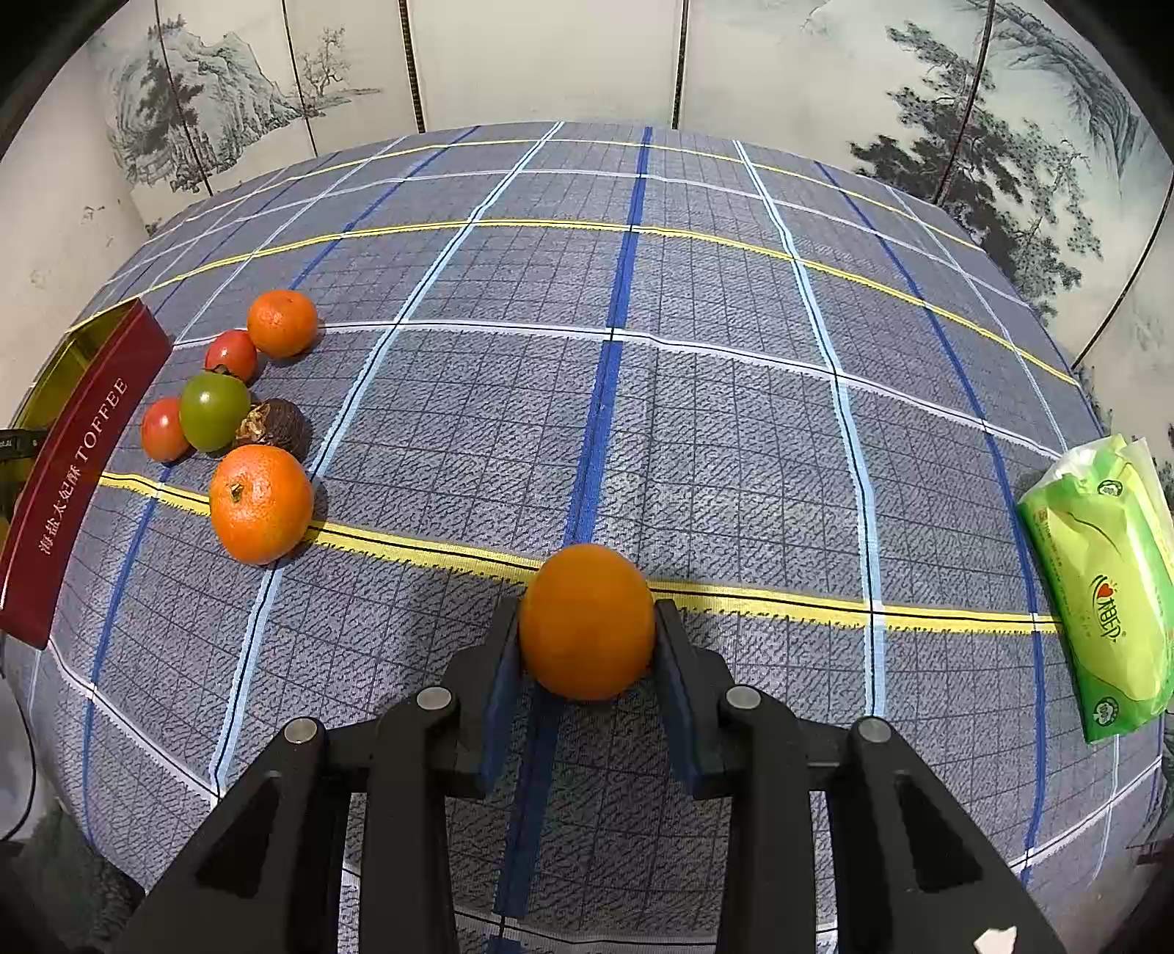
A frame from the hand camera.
Query: Who's farther from the camera here, the green tomato seen at x=213, y=402 or the orange fruit seen at x=585, y=617?
Result: green tomato
Query: how far away is the red tomato seen at x=234, y=349 from the camera in this shot
Use centimeters.
Result: 16.1
Query: Does the orange fruit seen at x=585, y=617 measure wider than 6 cm across? Answer yes or no.
Result: no
